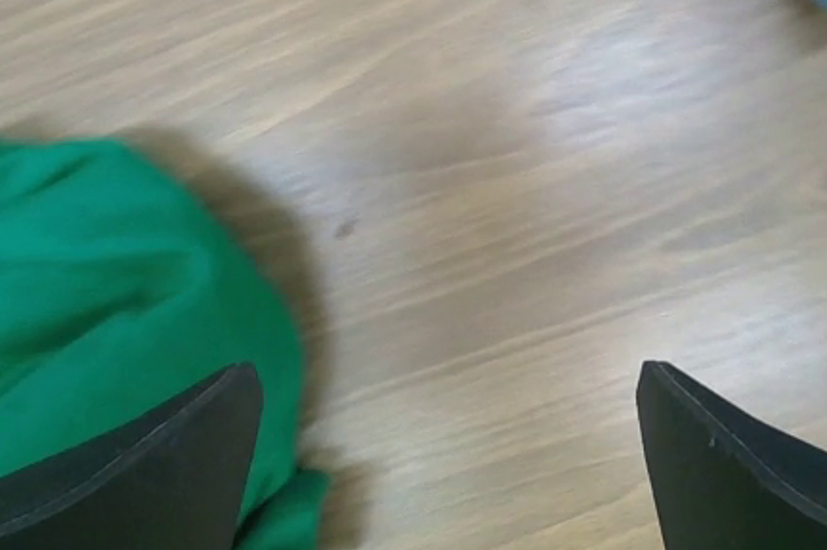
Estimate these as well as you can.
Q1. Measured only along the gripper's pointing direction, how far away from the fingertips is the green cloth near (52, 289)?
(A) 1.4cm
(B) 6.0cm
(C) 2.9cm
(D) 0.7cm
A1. B

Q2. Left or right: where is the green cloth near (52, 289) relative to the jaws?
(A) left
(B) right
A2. A

